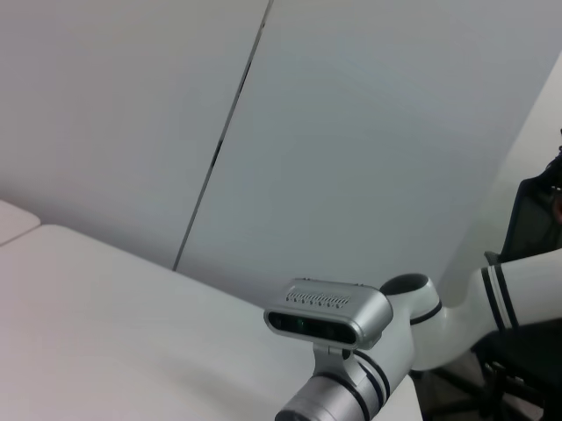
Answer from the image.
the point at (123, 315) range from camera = 0.662 m
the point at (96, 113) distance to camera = 0.798 m
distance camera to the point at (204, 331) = 0.696 m
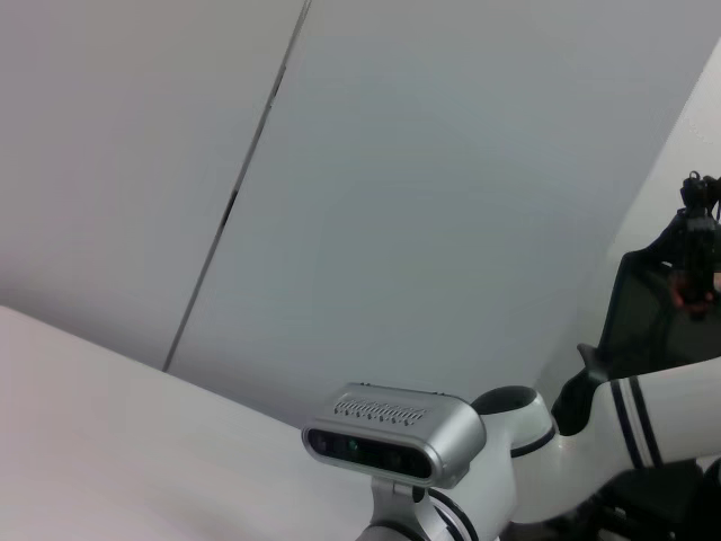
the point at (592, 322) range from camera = 2.624 m
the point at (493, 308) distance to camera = 0.755 m
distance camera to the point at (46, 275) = 0.757 m
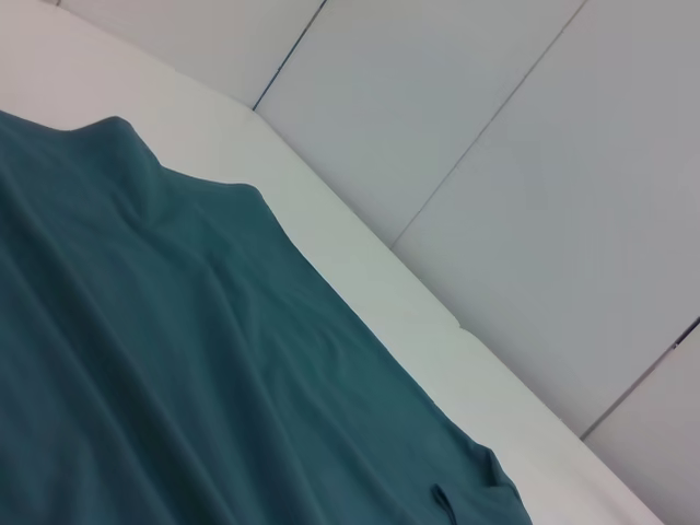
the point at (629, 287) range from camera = 0.847 m
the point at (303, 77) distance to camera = 1.164 m
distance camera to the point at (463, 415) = 0.630 m
